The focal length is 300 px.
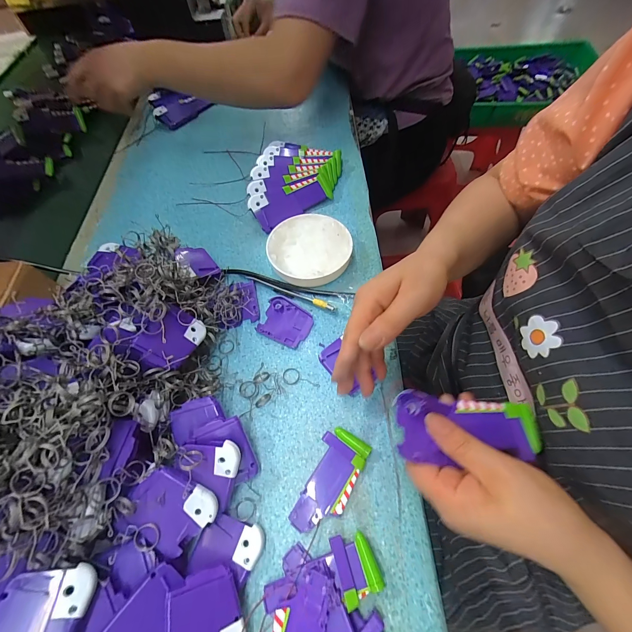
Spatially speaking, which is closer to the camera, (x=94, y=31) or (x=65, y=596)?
(x=65, y=596)

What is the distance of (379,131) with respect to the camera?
67.5cm

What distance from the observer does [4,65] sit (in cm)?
74.6

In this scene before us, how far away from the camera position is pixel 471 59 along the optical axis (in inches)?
41.27

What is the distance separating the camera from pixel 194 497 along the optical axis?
241 mm

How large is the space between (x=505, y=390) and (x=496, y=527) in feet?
0.489

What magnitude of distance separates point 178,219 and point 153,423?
306 millimetres

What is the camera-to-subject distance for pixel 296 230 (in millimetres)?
398

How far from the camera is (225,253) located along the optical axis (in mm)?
411

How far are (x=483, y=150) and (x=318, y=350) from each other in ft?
5.345

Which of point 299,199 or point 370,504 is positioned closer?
point 370,504

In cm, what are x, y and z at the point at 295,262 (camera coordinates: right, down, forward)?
(-2.6, -6.7, 37.4)

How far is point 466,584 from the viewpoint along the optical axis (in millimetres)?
299

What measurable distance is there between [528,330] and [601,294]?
0.061 metres

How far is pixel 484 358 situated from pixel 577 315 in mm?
109

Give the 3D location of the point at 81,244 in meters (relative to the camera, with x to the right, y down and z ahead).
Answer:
(-0.357, -0.108, 0.452)

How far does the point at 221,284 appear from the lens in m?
0.385

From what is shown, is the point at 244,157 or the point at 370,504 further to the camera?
the point at 244,157

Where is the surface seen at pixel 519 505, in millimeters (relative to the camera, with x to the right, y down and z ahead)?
(128, 118, 186)

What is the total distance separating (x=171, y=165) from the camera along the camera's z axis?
1.620 feet

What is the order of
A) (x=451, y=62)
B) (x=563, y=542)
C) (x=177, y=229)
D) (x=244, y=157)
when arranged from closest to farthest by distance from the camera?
(x=563, y=542), (x=177, y=229), (x=244, y=157), (x=451, y=62)

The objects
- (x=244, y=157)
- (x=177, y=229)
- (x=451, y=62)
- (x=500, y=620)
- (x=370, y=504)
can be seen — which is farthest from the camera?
(x=451, y=62)

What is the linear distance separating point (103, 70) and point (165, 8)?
0.218m
